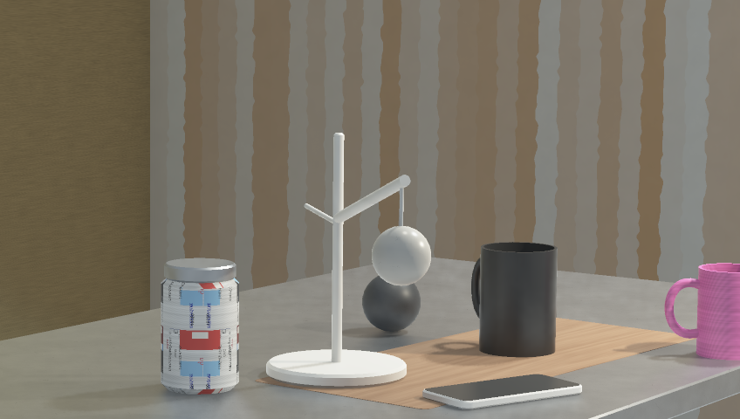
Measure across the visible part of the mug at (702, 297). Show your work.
Actual size ≈ 9.7 cm
Opposite edges: (702, 265), (702, 355)
Size in pixels = 355 − 265 = 90 px
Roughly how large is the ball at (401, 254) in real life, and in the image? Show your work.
Actual size ≈ 5.5 cm
Opposite edges: (401, 226), (401, 285)
Size in pixels = 285 − 226 = 59 px
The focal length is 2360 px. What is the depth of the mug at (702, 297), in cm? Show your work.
Depth = focal length × actual size / size in pixels = 2360 × 9.7 / 90 = 254.4 cm
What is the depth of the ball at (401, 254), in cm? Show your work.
Depth = focal length × actual size / size in pixels = 2360 × 5.5 / 59 = 220.0 cm
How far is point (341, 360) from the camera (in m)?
2.417
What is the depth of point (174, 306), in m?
2.308
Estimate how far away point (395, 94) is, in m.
6.313
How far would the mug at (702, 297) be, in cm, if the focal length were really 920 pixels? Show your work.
Depth = focal length × actual size / size in pixels = 920 × 9.7 / 90 = 99.2 cm
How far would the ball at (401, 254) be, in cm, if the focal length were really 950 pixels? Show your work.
Depth = focal length × actual size / size in pixels = 950 × 5.5 / 59 = 88.6 cm
